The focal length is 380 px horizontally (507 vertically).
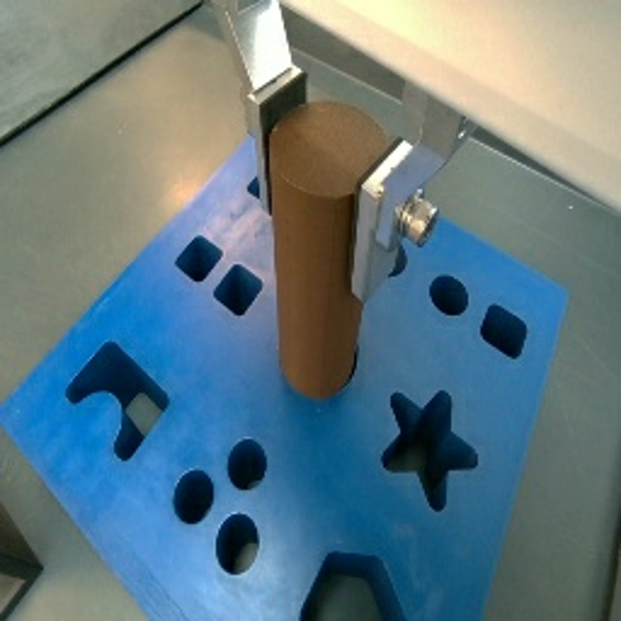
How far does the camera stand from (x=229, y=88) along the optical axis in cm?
40.5

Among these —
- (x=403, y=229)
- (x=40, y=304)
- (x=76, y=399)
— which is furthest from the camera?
(x=40, y=304)

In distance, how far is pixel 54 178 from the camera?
34.4cm

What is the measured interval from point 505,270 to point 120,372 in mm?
239

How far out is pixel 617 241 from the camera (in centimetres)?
30.6

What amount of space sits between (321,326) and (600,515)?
0.193m

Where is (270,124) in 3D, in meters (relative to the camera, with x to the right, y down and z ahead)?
(-0.012, -0.049, 0.133)

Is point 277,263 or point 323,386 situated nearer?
point 277,263

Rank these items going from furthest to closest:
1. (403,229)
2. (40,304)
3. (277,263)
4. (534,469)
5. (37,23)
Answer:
(37,23), (40,304), (534,469), (277,263), (403,229)

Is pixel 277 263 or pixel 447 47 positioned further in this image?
pixel 277 263

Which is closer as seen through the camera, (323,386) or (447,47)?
(447,47)

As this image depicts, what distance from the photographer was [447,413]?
0.642 feet

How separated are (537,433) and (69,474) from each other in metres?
0.265

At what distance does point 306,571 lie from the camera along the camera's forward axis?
159 millimetres

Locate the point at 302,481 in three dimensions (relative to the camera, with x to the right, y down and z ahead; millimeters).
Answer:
(-1, 60, 176)

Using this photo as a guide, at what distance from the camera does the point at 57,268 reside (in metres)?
0.299

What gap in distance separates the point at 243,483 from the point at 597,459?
214mm

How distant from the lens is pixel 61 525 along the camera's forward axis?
21.6 cm

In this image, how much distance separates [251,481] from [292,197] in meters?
0.138

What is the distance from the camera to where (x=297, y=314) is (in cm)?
15.2

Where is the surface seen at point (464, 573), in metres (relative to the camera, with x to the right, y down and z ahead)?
(0.068, 0.084, 0.158)

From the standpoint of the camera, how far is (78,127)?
0.377 m

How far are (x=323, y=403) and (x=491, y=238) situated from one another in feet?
0.658
